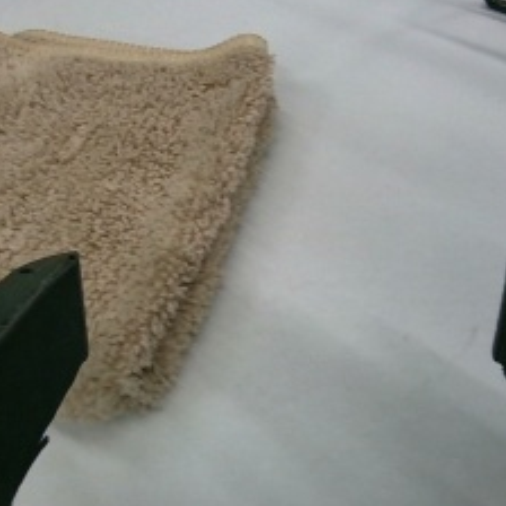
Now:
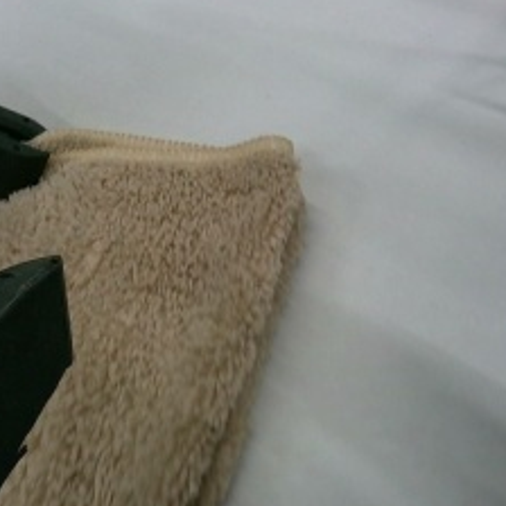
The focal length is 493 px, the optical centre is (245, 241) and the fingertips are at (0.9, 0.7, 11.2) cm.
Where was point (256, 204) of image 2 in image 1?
[233, 90]
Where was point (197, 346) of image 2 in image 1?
[177, 199]
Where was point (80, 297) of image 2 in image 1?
[65, 170]
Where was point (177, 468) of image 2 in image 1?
[157, 290]
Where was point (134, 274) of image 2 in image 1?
[118, 150]
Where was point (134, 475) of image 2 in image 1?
[118, 304]
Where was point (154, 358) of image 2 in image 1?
[137, 216]
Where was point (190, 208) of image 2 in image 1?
[172, 98]
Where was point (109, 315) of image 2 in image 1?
[94, 181]
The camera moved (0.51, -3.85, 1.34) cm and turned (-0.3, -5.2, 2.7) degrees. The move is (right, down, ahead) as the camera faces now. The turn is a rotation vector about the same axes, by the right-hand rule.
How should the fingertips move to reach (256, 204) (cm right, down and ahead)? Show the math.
Match in image 1: (233, 90)
Lens distortion: small
Corrected for the turn = (233, 90) rotated by (0.3, 5.2, -2.7) degrees = (271, 87)
Parallax in y = 87 - 204 = -117 px
Pixels from centre = 87 - 241 = -154 px
Depth = (focal length * move down - pixels from centre * move ahead) / parallax = (493 * (-3.85) - (-154) * 1.34) / (-117) = (-1898.05 - (-206.36)) / (-117) = -1691.69 / (-117) = 14.5 cm
Right of the camera = (x - centre x) * depth / focal length = (256 - 245) * 14.5 / 493 = 0.3 cm
Down from the camera = (y - centre y) * depth / focal length = (204 - 241) * 14.5 / 493 = -1.1 cm
From the fingertips = (right, down, depth) - fingertips = (0.3, -1.1, 14.5) - (0.9, 0.7, 11.2) = (-0.6, -1.8, 3.3) cm
Would closing now pinch that exact spot? no
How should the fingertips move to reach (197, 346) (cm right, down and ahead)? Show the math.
Match in image 1: (177, 199)
Lens distortion: small
Corrected for the turn = (177, 199) rotated by (0.3, 5.2, -2.7) degrees = (220, 199)
Parallax in y = 199 - 346 = -147 px
Pixels from centre = 199 - 241 = -42 px
Depth = (focal length * move down - pixels from centre * move ahead) / parallax = (493 * (-3.85) - (-42) * 1.34) / (-147) = (-1898.05 - (-56.28)) / (-147) = -1841.77 / (-147) = 12.5 cm
Right of the camera = (x - centre x) * depth / focal length = (197 - 245) * 12.5 / 493 = -1.2 cm
Down from the camera = (y - centre y) * depth / focal length = (346 - 241) * 12.5 / 493 = 2.7 cm
From the fingertips = (right, down, depth) - fingertips = (-1.2, 2.7, 12.5) - (0.9, 0.7, 11.2) = (-2.1, 2.0, 1.3) cm
Would closing now pinch that exact spot? no
